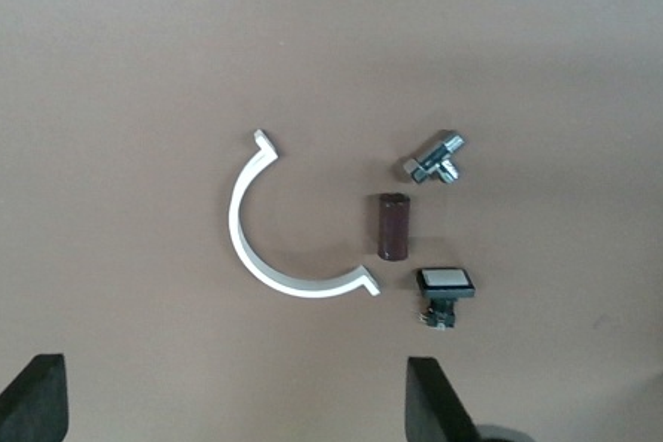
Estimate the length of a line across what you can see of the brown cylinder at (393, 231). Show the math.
Actual size ~ 6.5 cm
Endpoints: (393, 259), (394, 193)
Size in pixels = sqrt((394 - 393)**2 + (259 - 193)**2) = 66 px
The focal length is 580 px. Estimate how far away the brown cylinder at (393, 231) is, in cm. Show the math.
Depth = focal length * actual size / size in pixels = 580 * 6.5 / 66 = 57.1 cm
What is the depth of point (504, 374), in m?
0.624
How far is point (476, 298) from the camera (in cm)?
59.8
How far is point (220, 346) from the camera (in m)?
0.617
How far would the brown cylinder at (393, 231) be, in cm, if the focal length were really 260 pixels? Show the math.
Depth = focal length * actual size / size in pixels = 260 * 6.5 / 66 = 25.6 cm
